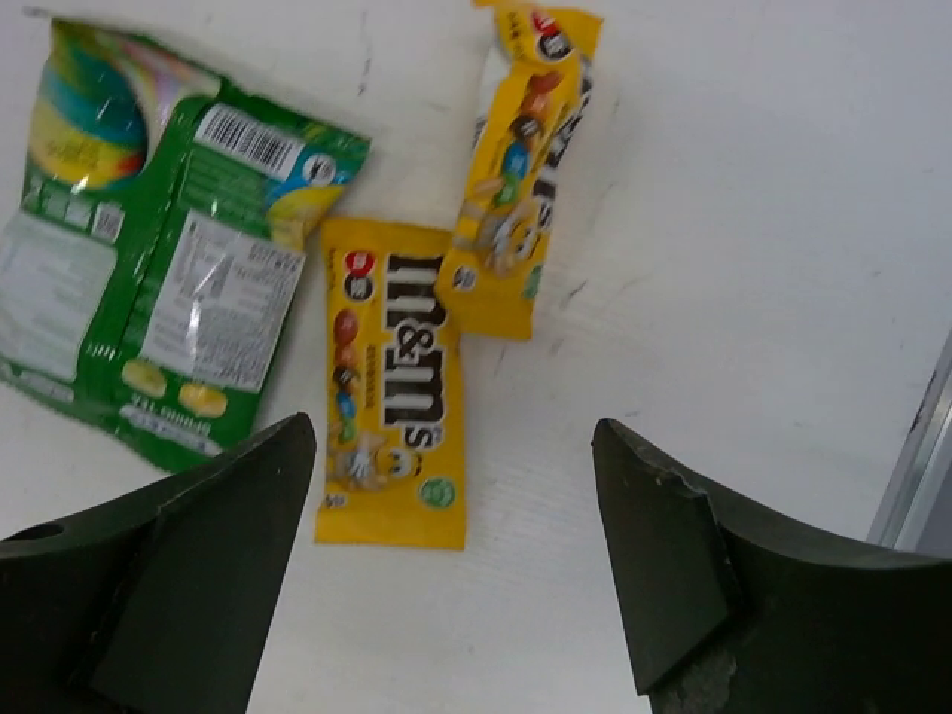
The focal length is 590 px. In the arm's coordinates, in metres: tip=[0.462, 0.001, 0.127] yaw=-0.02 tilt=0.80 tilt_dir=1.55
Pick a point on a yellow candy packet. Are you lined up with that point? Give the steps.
Yellow candy packet: at (394, 491)
Spot straight below the gripper: (462, 383)
Offset right in the picture ≈ -0.030 m
Offset up in the picture ≈ -0.047 m
Picture right, in the arm's axes = (cos(yaw), sin(yaw)) = (cos(-0.02), sin(-0.02)) = (1.000, -0.020)
Picture up, in the arm's axes = (-sin(yaw), cos(yaw)) = (0.020, 1.000)
Move = offset right · picture right + offset up · picture up = -0.030 · (1.000, -0.020) + (-0.047) · (0.020, 1.000) = (-0.031, -0.046) m
New position = tip + move = (0.462, 0.001) + (-0.031, -0.046) = (0.431, -0.045) m
Length of the move = √((-0.031)² + (-0.046)²) = 0.055 m
Lined up (within 0.02 m)? 0.055 ≥ 0.02, so no
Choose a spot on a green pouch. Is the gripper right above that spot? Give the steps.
Green pouch: at (176, 189)
Spot straight below the gripper: (462, 383)
Offset right in the picture ≈ -0.110 m
Offset up in the picture ≈ 0.077 m
Picture right, in the arm's axes = (cos(yaw), sin(yaw)) = (cos(-0.02), sin(-0.02)) = (1.000, -0.020)
Picture up, in the arm's axes = (-sin(yaw), cos(yaw)) = (0.020, 1.000)
Move = offset right · picture right + offset up · picture up = -0.110 · (1.000, -0.020) + 0.077 · (0.020, 1.000) = (-0.108, 0.079) m
New position = tip + move = (0.462, 0.001) + (-0.108, 0.079) = (0.354, 0.080) m
Length of the move = √((-0.108)² + 0.079²) = 0.134 m
Lined up (within 0.02 m)? 0.134 ≥ 0.02, so no
